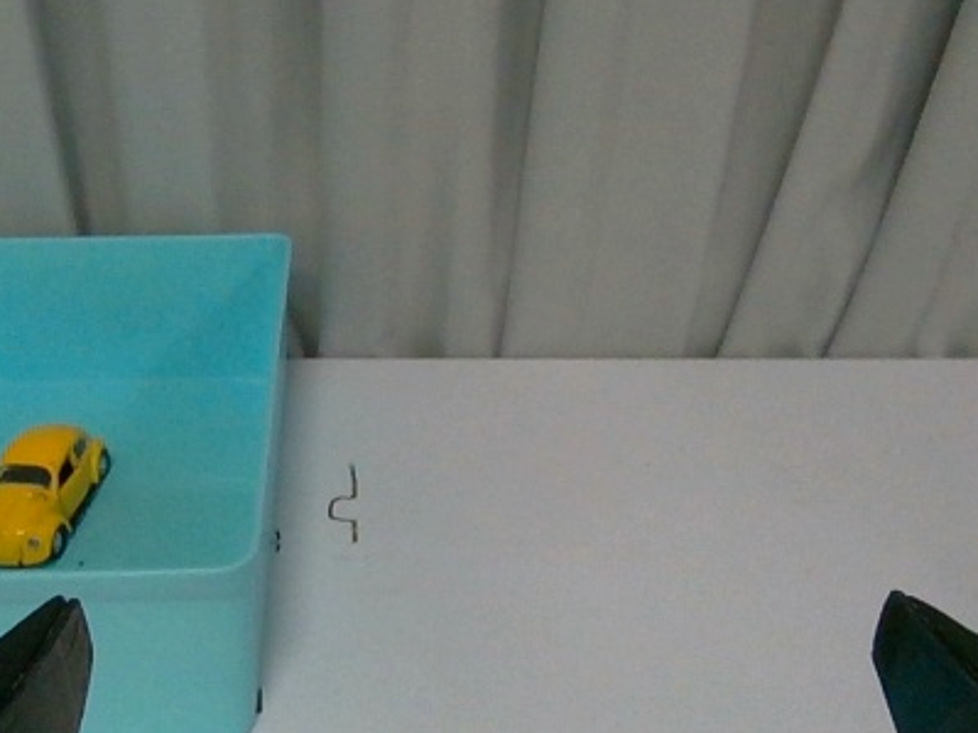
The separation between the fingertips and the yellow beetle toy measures 41.1 cm.
